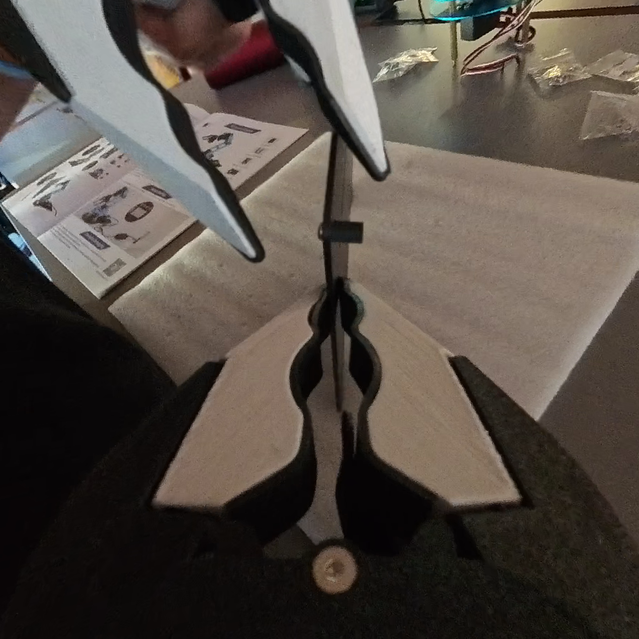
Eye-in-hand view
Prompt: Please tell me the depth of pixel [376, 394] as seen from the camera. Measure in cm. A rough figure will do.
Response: 8 cm

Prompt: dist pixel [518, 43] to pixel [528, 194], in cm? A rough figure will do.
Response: 26 cm

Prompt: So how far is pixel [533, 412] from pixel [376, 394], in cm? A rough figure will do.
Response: 12 cm

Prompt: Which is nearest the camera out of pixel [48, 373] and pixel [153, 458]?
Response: Pixel [153, 458]

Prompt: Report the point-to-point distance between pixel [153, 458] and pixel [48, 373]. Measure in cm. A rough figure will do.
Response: 16 cm

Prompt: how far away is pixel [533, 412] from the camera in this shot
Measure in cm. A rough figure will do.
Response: 17 cm

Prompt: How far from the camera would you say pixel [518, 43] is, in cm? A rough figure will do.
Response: 40 cm

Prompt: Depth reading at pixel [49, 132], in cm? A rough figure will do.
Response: 258 cm

